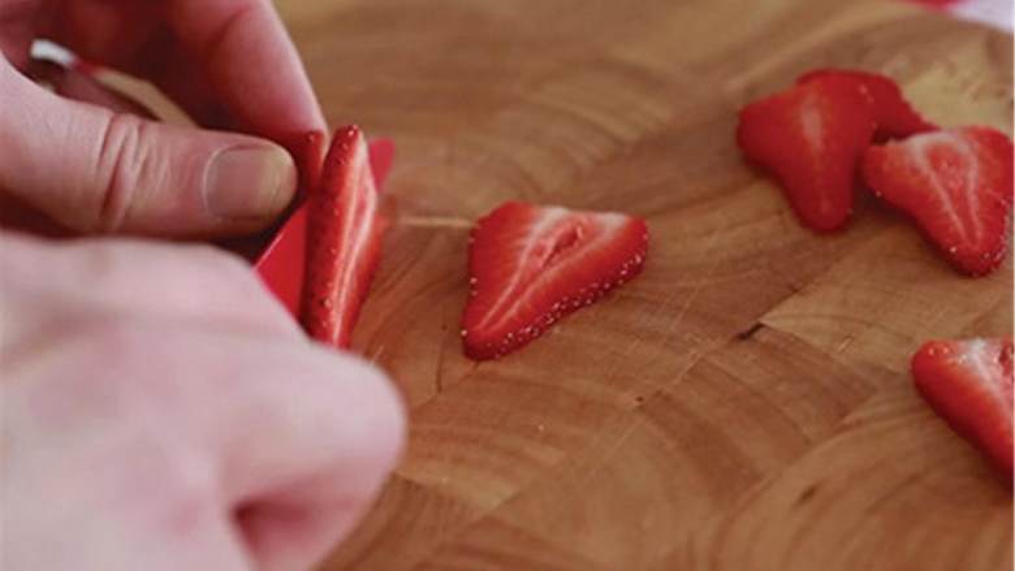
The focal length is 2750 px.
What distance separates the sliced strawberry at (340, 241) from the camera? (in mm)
448 millimetres
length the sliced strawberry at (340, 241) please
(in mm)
36 millimetres
